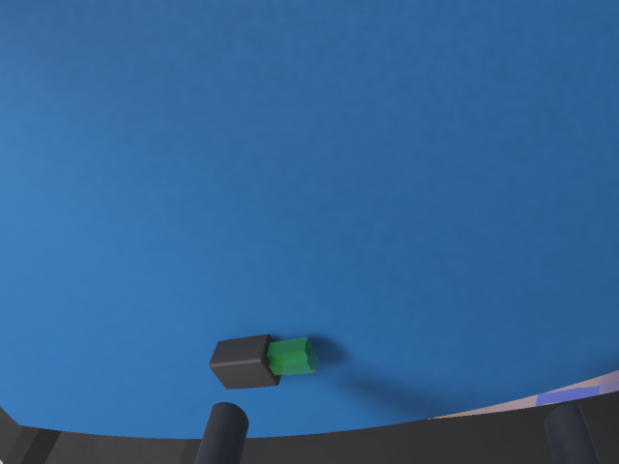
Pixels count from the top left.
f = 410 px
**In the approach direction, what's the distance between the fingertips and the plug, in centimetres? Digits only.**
2.0

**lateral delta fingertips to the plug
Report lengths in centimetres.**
left by 4.7

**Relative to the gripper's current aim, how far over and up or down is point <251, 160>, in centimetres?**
left by 4.3 / up by 7.1

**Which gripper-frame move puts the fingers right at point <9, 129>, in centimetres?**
left by 13.9 / up by 8.9 / forward by 3.6

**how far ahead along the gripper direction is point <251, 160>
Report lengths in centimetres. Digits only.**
3.4

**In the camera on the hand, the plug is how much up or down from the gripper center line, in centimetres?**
up by 0.5

